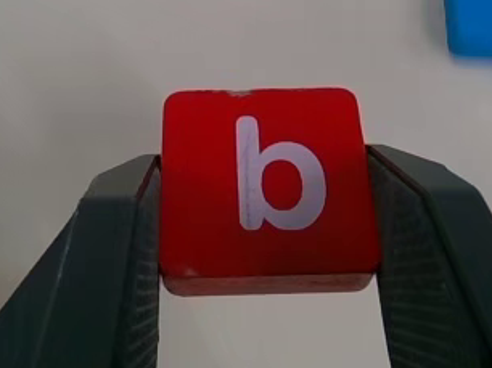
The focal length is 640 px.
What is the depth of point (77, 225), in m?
0.073
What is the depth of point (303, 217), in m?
0.095
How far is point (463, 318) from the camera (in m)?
0.063
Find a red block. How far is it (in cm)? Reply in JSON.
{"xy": [266, 192], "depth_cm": 9.8}
